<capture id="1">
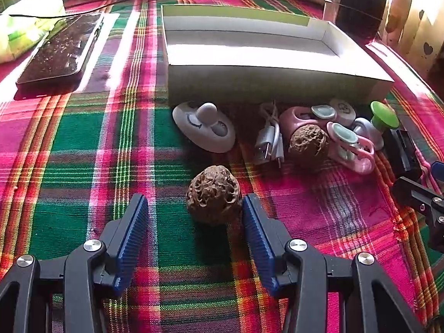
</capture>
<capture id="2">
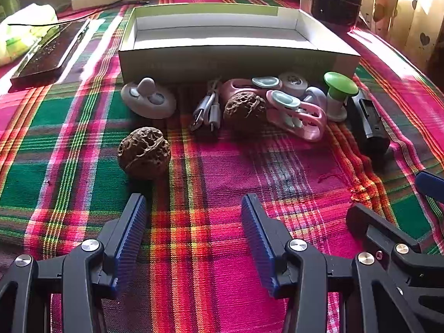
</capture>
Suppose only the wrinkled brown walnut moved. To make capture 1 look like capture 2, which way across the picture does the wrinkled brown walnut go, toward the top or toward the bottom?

toward the top

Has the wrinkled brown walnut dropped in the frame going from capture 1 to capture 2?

no

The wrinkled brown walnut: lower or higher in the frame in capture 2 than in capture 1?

higher

